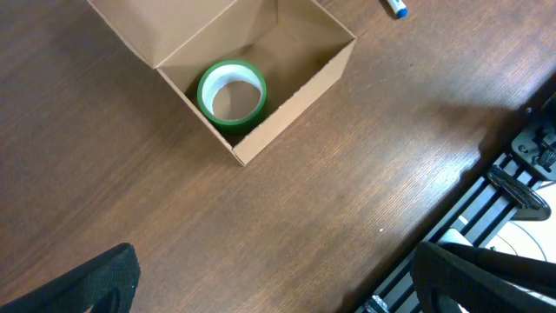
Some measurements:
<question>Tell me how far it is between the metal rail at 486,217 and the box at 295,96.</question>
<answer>Looks like 11.4 inches.</answer>
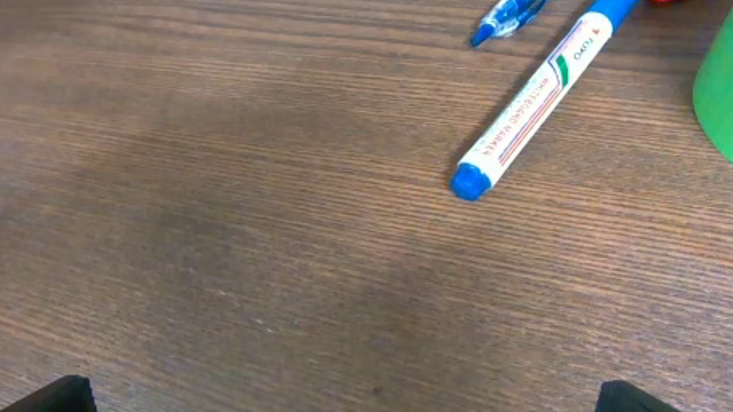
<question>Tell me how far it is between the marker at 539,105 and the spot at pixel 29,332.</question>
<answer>Looks like 9.0 inches.</answer>
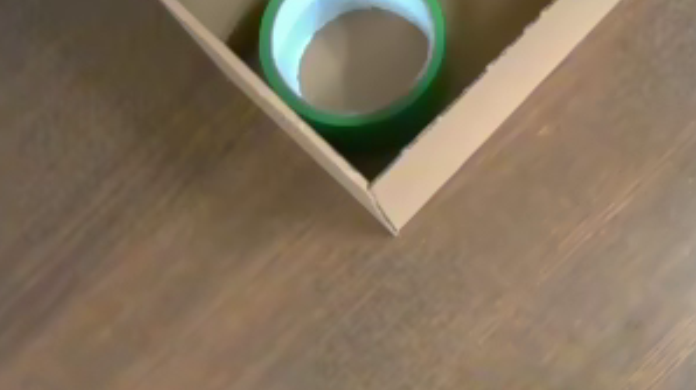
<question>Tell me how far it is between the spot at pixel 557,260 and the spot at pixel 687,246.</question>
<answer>Looks like 2.7 inches.</answer>
